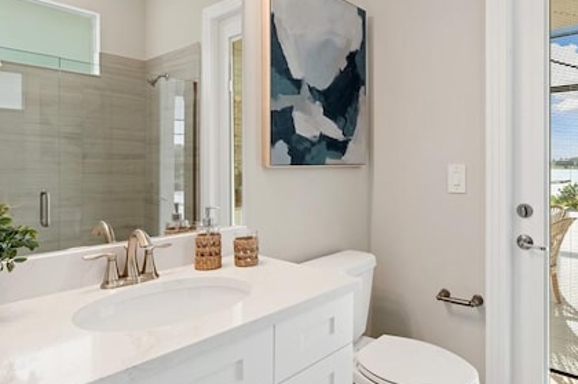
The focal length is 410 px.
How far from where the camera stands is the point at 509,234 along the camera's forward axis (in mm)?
1499

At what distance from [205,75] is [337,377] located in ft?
3.22

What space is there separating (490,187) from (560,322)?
1.85 ft

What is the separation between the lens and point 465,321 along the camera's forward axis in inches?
65.2

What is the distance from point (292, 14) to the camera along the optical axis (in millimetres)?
1529

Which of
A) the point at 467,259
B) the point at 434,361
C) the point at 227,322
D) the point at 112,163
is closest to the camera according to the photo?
the point at 227,322

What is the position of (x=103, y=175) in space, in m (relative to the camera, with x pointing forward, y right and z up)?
(1.13, -0.47, 0.05)

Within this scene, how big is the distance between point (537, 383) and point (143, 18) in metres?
1.86

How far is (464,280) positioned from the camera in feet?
5.40

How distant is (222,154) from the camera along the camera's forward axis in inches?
55.5

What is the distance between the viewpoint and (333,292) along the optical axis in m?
1.03

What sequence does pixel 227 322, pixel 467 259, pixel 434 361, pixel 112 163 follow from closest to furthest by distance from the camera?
pixel 227 322
pixel 112 163
pixel 434 361
pixel 467 259

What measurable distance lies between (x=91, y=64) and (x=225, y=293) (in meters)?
0.69

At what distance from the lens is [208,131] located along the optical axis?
53.9 inches

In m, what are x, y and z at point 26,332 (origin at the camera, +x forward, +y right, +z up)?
(0.85, -0.48, -0.26)

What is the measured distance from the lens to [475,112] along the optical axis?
1559 mm

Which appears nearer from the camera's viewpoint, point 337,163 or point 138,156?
point 138,156

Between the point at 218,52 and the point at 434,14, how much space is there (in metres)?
0.96

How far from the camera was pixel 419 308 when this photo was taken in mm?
1818

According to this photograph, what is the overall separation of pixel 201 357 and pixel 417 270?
127cm

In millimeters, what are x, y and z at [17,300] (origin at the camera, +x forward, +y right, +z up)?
(1020, -597, -238)

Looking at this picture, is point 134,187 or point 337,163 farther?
point 337,163
